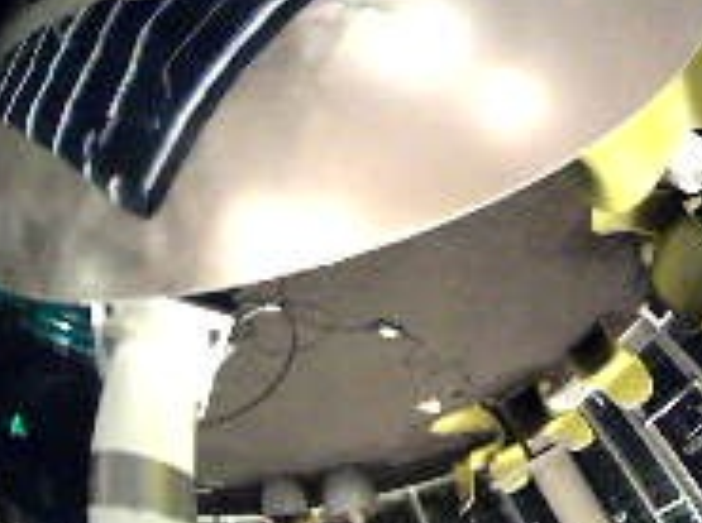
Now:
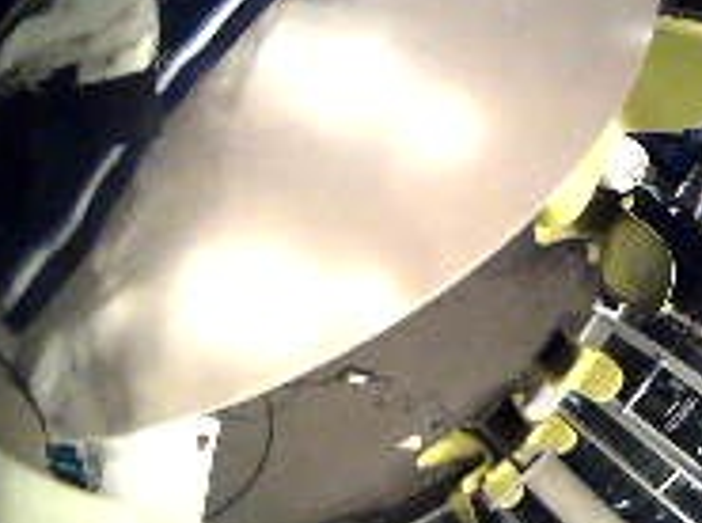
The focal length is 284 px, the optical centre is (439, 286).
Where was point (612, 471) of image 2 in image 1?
[620, 481]
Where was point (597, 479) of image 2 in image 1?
[603, 485]
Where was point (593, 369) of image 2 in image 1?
[625, 373]
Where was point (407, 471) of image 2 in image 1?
[420, 433]
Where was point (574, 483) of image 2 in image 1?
[580, 483]
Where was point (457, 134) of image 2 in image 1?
[481, 57]
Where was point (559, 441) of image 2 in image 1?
[574, 437]
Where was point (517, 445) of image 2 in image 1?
[533, 432]
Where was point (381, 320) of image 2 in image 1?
[388, 232]
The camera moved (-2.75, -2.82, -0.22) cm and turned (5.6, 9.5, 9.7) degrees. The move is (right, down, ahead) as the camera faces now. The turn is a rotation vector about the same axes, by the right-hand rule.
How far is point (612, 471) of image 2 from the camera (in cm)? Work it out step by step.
In image 1: (620, 481)
Lens distortion: too large to triangulate
Depth by eye ≈ 520.4 cm
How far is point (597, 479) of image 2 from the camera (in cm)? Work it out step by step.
In image 1: (603, 485)
Lens distortion: too large to triangulate
Depth by eye ≈ 511.7 cm
